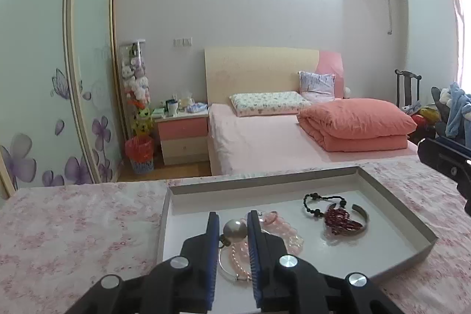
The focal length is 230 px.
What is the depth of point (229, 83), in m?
2.095
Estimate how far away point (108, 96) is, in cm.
173.3
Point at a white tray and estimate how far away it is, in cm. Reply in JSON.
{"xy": [395, 241], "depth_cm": 23.7}
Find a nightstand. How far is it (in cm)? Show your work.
Location: (183, 133)
Edge pixels: (181, 112), (186, 162)
Span in the image = sqrt((186 - 181)^2 + (162 - 112)^2) = 50 px
Real span ≈ 45.8 cm
Depth = focal length * real span / span in the image = 230 * 45.8 / 50 = 210.7 cm
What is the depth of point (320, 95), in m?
2.075
